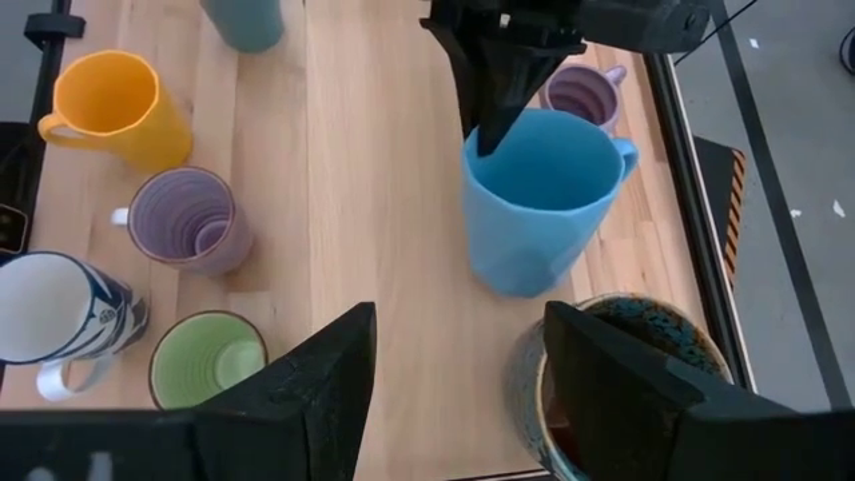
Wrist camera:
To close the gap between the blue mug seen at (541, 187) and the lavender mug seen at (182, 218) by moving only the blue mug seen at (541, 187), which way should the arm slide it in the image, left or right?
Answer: Left
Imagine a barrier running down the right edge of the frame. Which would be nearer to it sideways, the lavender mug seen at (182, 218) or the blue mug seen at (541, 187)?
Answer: The blue mug
